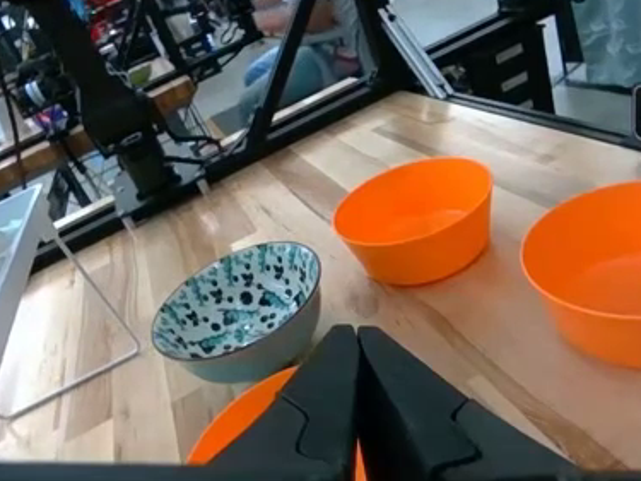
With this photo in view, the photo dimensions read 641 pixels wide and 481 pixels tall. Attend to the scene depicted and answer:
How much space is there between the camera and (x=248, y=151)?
76.0cm

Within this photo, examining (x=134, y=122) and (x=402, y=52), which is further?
(x=402, y=52)

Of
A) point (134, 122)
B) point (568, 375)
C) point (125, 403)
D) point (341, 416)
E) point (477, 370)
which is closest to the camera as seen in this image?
point (341, 416)

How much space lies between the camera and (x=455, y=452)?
0.060 m

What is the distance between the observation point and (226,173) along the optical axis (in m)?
0.758

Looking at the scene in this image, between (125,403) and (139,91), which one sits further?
(139,91)

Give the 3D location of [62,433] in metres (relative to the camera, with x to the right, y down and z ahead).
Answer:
(-0.192, 0.144, 0.402)

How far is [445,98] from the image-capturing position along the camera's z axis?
2.325ft

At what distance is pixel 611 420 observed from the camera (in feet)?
0.840

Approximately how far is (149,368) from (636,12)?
7.780 feet

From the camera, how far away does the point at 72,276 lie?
653mm

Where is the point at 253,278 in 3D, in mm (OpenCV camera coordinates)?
(-51, 29, 419)

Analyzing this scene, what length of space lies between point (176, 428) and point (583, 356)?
25.2cm

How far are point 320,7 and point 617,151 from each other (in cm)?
49.4

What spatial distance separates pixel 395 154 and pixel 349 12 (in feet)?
0.971

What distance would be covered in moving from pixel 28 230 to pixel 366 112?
1.764 feet

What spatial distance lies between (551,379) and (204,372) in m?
0.194

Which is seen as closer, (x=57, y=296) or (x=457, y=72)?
(x=57, y=296)

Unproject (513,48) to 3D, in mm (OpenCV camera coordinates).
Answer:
(283, -280, 822)

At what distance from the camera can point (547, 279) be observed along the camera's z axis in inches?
12.72

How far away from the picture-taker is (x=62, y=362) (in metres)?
0.492

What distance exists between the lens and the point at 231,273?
1.374ft

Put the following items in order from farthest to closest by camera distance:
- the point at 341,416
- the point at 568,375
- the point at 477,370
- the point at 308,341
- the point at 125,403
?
the point at 125,403
the point at 308,341
the point at 477,370
the point at 568,375
the point at 341,416
